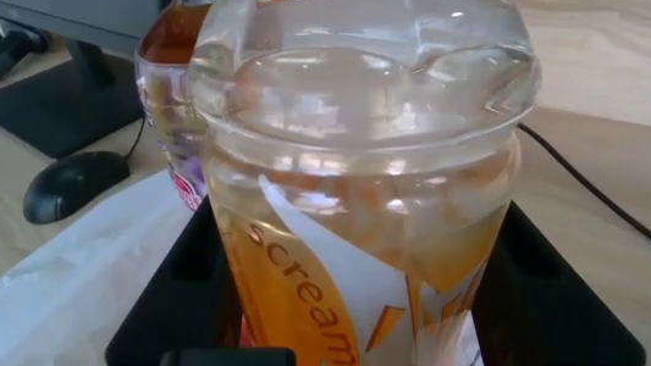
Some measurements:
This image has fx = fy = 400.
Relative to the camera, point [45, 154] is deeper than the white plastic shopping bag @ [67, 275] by 22.3cm.
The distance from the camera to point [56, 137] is 41.2cm.
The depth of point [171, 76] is 11.6cm.
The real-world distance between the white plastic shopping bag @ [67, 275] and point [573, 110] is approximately 42.6cm.
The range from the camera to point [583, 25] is 34.2cm.
